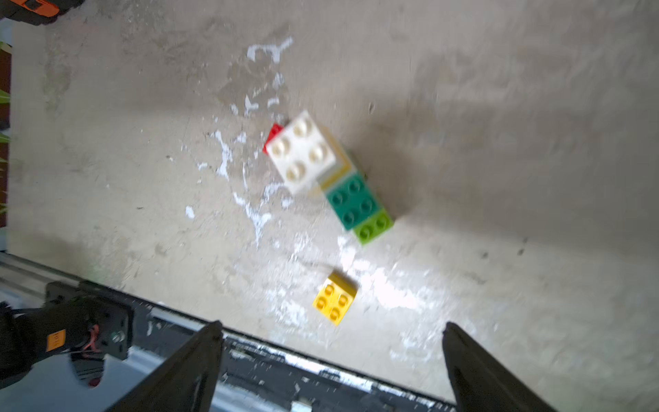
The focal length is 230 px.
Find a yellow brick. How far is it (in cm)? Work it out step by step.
Pixel: (337, 294)
Edges: (323, 314), (346, 281)
Size in the image = √((346 - 323)² + (314 - 281)²) = 40 px
True size ≈ 3.8 cm
Distance = focal length · true size / size in the image = 230 · 3.8 / 40 = 21.9 cm
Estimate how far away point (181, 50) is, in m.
0.302
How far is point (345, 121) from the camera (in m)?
0.236
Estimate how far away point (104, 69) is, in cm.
35.3
